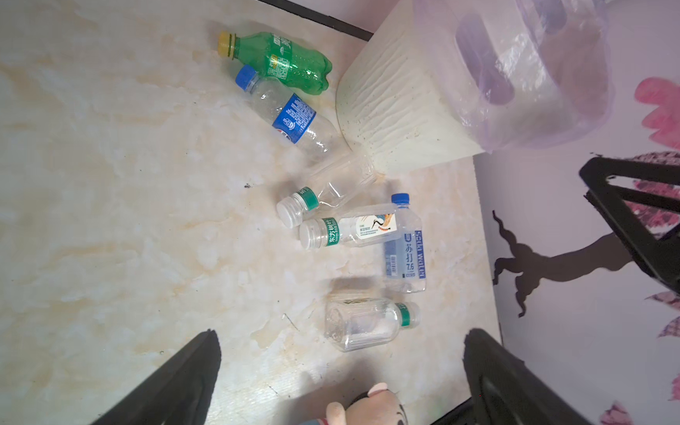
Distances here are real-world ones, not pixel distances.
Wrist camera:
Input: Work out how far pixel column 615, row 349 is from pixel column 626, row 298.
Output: 9.8 cm
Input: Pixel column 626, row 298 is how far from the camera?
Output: 50.5 cm
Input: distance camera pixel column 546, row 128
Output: 25.6 cm
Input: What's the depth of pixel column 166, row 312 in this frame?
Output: 30.9 cm
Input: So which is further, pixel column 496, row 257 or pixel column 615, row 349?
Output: Pixel column 496, row 257
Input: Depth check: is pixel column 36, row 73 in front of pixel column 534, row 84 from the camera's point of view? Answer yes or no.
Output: No
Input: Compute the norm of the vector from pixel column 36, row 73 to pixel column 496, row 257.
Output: 89.9 cm
